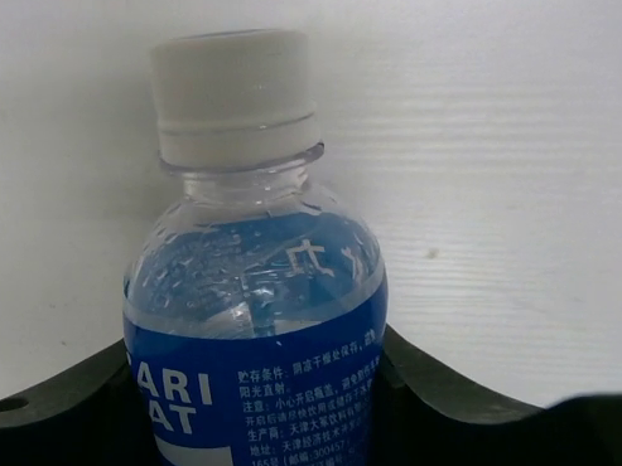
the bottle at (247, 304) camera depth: 8.5 centimeters
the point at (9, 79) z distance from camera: 14.8 centimeters
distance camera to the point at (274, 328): 8.4 centimeters
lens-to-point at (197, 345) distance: 8.3 centimeters
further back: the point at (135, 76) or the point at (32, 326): the point at (32, 326)
